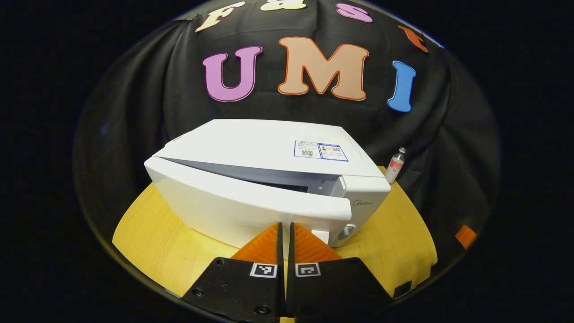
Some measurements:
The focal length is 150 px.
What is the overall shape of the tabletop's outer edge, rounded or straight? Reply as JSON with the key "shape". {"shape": "rounded"}
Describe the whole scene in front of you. A white microwave with its door slightly ajar sits on a yellowish wooden table, with a small bottle-like object behind it on the right. Colorful letters, including a large "UMI", hang on a black cloth in the background. My gripper, with orange fingers and black-and-white markers, is at the bottom of the view.
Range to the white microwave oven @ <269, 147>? Approximately 22.2 centimeters
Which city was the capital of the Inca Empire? Cusco was the capital of the Inca Empire.
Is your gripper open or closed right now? Closed, or very nearly so.
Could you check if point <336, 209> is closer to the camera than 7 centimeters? No
